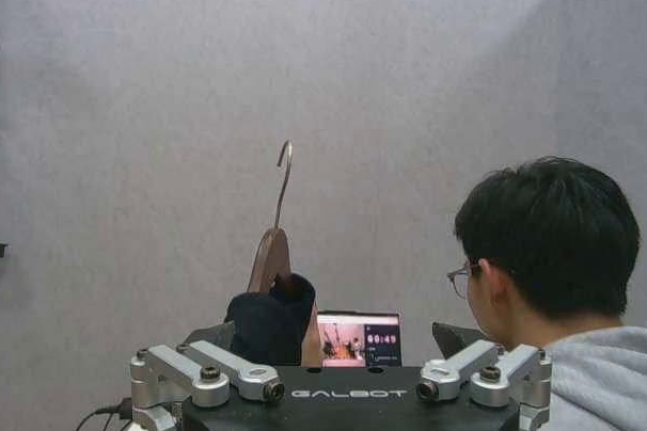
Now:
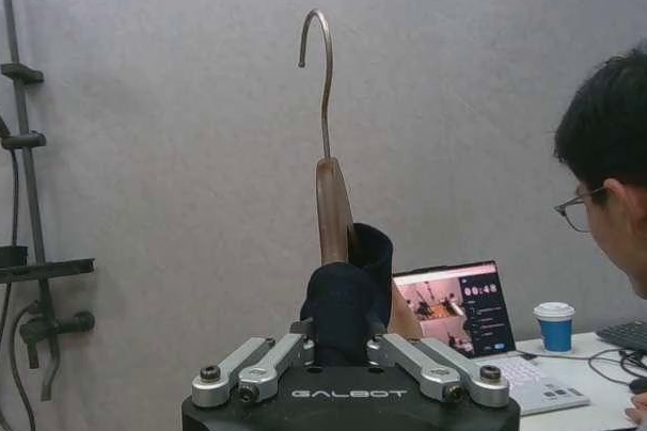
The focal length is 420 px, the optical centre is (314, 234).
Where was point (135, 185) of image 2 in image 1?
[70, 179]
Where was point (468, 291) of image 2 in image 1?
[370, 338]
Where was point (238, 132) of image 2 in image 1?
[186, 151]
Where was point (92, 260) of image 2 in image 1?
[4, 246]
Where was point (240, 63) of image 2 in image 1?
[202, 88]
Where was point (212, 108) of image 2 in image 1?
[166, 122]
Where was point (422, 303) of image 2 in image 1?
[327, 343]
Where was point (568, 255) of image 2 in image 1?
[463, 320]
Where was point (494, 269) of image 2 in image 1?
[397, 321]
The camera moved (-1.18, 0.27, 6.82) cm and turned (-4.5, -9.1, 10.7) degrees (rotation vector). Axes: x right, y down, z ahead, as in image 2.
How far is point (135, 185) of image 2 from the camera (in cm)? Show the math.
Same point in image 1: (70, 179)
Lens distortion: small
Without the rotation = (70, 179) rotated by (4.5, 9.1, -10.7) degrees = (142, 188)
Disparity in x = 142 - 135 = 7 px, too small to triangulate
Depth ≈ 119.6 cm
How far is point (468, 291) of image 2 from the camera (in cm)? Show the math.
Same point in image 1: (370, 338)
Lens distortion: small
Without the rotation = (370, 338) rotated by (4.5, 9.1, -10.7) degrees = (454, 288)
Disparity in x = 454 - 468 = -14 px
Pixels from centre = 454 - 314 = 140 px
Depth = (focal length · move right - pixels from centre · move ahead) / disparity = (420 · (-1.18) - 140 · 6.82) / (-14) = (-495.6 - 954.8) / (-14) = -1450.4 / (-14) = 103.6 cm
